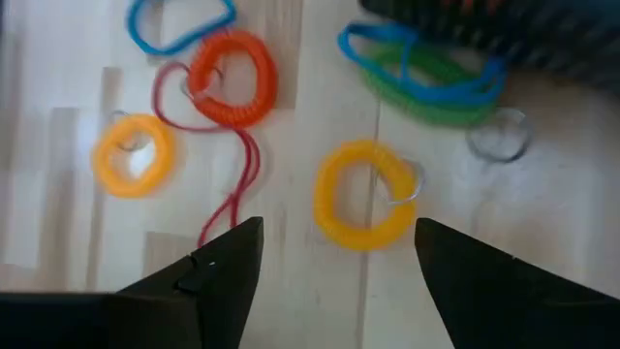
How much reach is still needed along the approach axis to get level with the orange coil near <235, 116>? 74 mm
With respect to the gripper, is the orange coil near <235, 116> located on the left or on the right? left
